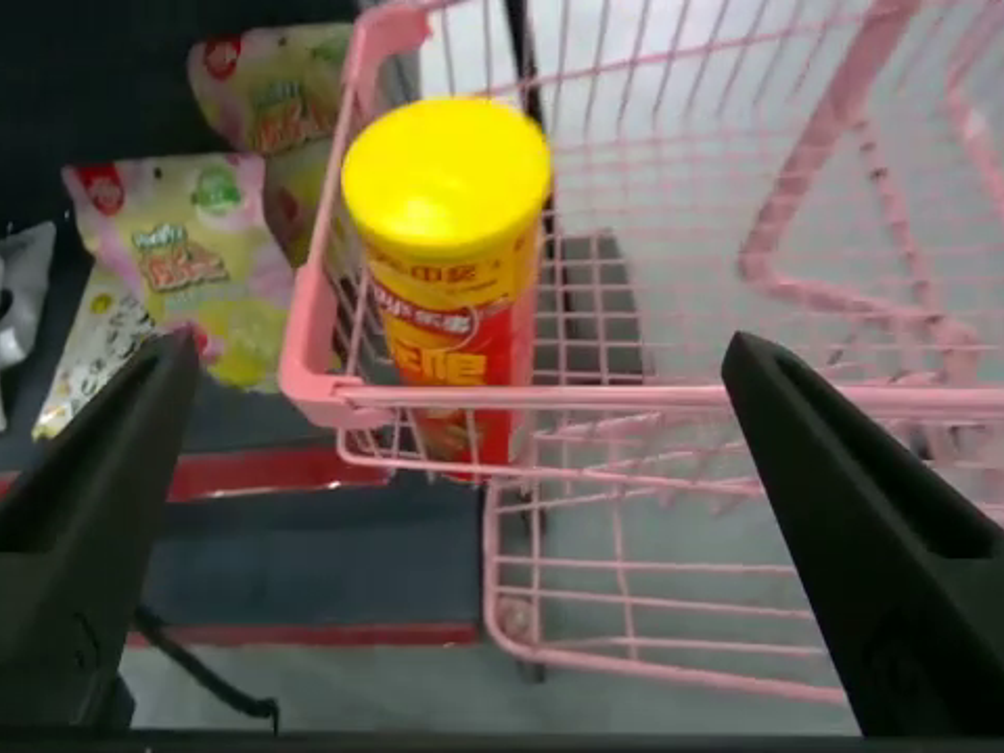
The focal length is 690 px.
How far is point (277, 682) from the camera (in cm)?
94.7
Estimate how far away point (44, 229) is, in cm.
75.2
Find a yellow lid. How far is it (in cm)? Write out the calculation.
Pixel: (446, 166)
Edge pixels: (341, 177), (551, 177)
Size in pixels = 551 − 341 = 210 px
True size ≈ 6.7 cm
Distance from the camera = focal length × true size ÷ size in pixels = 690 × 6.7 ÷ 210 = 22.0 cm
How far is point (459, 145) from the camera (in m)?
0.223
